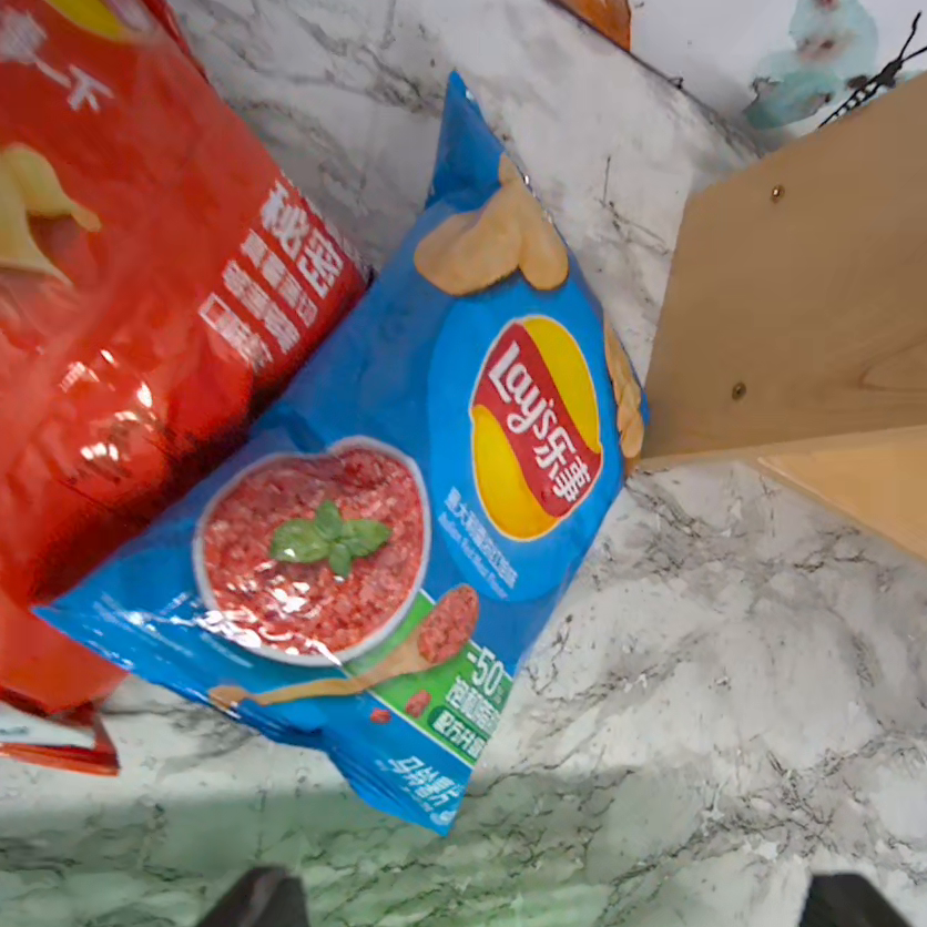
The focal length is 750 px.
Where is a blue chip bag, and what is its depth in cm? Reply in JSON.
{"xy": [337, 597], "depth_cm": 21.5}
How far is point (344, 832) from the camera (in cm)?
29.9
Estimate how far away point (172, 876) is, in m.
0.264
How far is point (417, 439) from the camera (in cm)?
22.5
